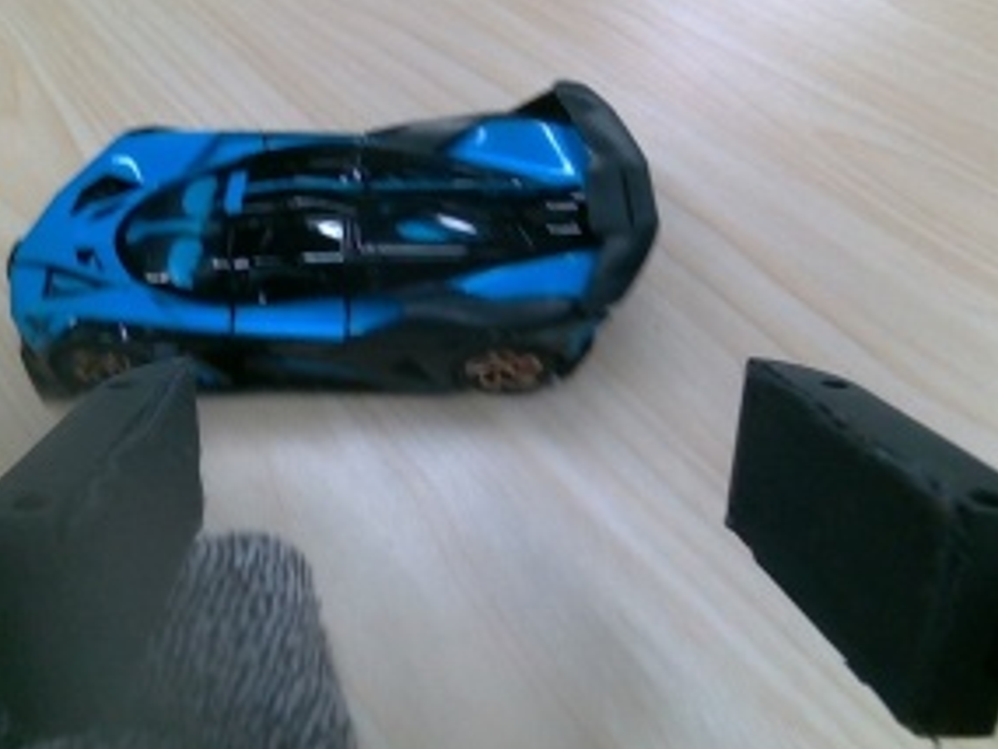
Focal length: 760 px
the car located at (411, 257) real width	6.2 cm
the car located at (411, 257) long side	14.5 cm
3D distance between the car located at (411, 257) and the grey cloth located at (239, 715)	9.3 cm
